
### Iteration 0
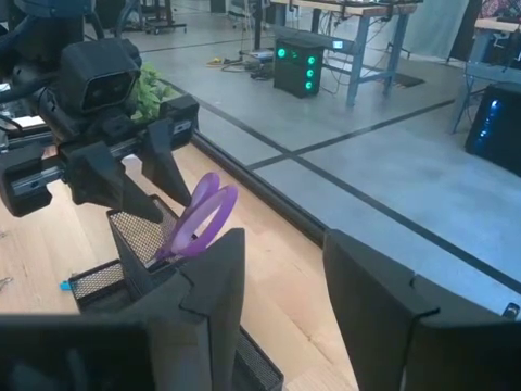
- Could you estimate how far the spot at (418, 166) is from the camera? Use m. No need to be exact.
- 2.5 m.
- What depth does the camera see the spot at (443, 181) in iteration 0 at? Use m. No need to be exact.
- 2.3 m.
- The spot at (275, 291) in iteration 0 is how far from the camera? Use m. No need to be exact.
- 0.4 m.

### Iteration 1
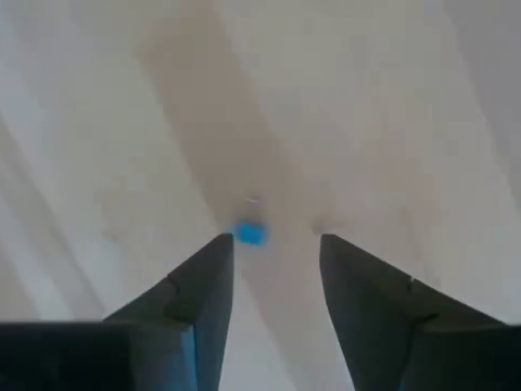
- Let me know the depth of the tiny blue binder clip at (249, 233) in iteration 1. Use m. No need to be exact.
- 0.2 m.
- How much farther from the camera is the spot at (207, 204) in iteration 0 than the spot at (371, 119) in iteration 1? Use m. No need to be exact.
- 0.1 m.
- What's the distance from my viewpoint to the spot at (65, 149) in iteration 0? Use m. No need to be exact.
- 0.3 m.
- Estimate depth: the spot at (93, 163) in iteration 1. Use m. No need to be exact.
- 0.2 m.
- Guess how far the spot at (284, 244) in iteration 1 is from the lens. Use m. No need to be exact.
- 0.2 m.
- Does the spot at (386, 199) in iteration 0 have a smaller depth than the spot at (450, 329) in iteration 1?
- No.
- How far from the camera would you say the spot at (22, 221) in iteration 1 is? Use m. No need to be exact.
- 0.2 m.
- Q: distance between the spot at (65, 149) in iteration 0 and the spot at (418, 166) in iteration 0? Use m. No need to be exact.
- 2.5 m.
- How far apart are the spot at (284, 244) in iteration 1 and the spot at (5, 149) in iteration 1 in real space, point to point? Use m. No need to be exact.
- 0.2 m.
